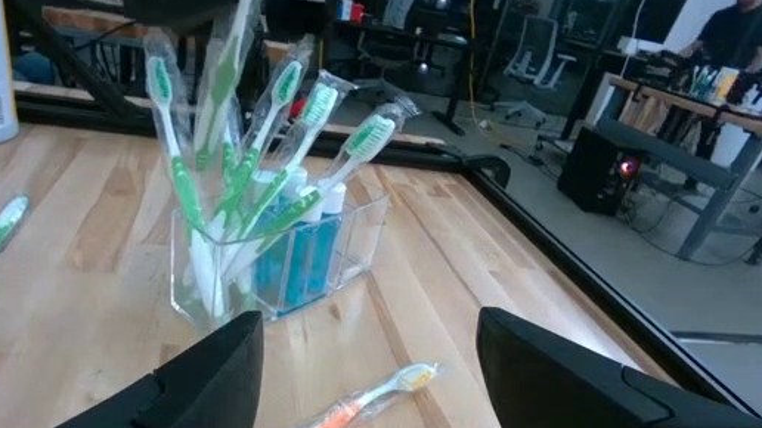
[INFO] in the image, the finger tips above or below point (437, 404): above
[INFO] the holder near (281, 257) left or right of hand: left
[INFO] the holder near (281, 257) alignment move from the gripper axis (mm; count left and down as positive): (+47, +63)
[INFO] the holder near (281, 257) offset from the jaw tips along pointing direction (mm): 214
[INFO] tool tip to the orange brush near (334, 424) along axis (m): 0.134
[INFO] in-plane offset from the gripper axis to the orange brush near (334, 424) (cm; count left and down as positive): (+1.0, +13.8)
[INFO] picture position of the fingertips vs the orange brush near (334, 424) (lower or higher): higher
